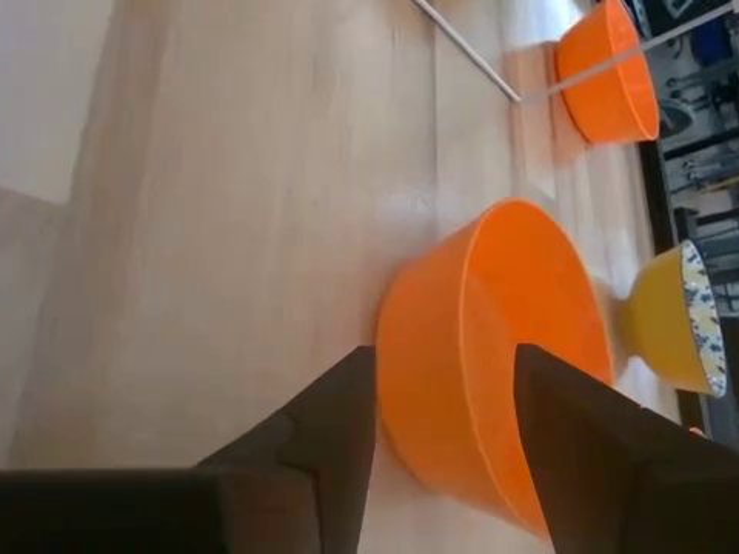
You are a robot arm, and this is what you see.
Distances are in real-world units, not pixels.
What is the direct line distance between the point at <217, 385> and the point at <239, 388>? approximately 0.7 cm
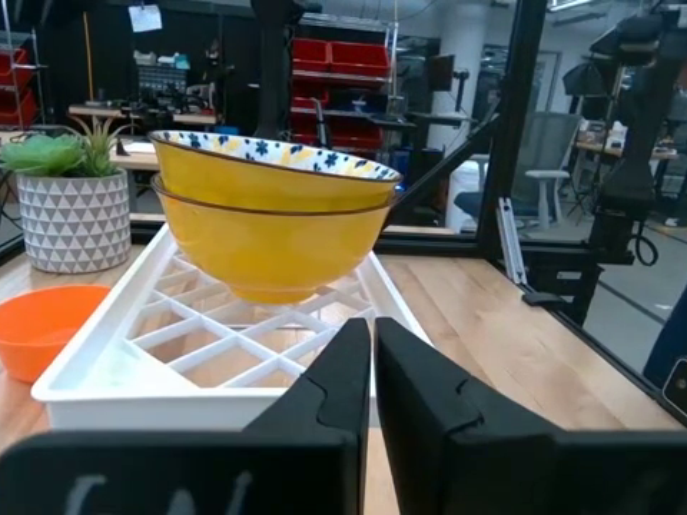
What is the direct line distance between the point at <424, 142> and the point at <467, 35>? approximately 150.1 cm
